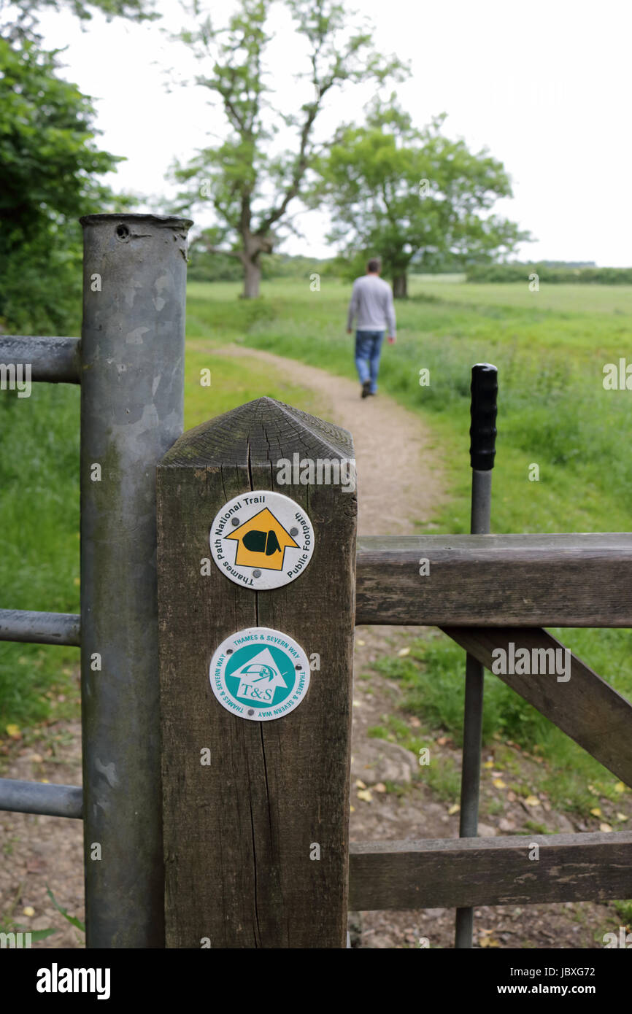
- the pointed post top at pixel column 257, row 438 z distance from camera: 83.9 cm
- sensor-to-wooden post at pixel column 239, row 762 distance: 88.4 cm
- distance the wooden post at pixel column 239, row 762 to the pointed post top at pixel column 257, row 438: 24.9 cm
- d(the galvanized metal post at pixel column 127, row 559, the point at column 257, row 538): 12.6 cm
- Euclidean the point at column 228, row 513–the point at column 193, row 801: 23.5 cm
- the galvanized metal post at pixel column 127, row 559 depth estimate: 89.9 cm
